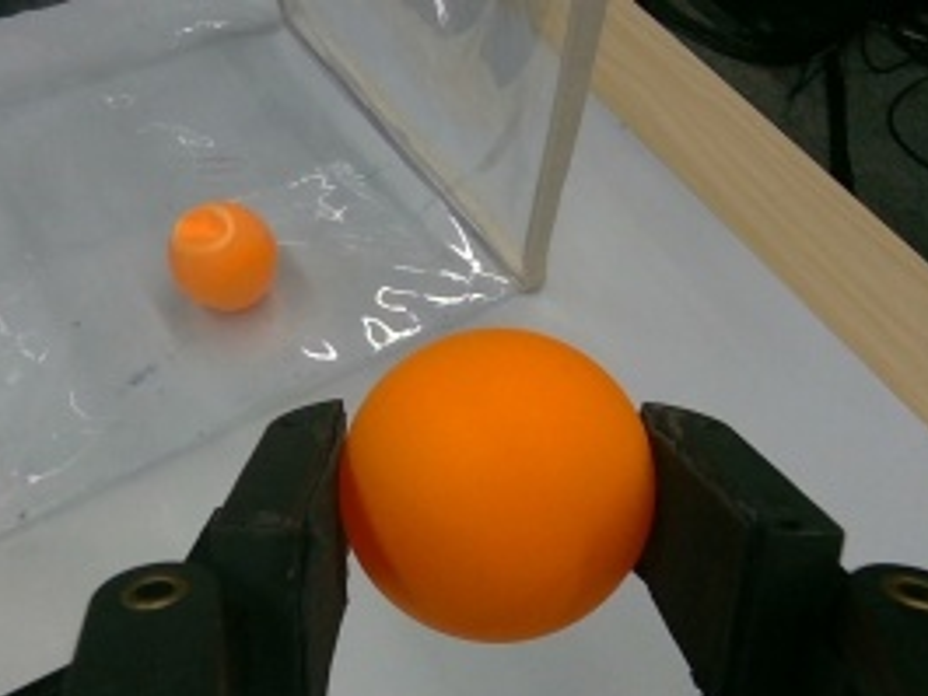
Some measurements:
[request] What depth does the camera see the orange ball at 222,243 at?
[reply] 27.0 centimetres.
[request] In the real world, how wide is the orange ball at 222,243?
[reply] 3.7 centimetres.
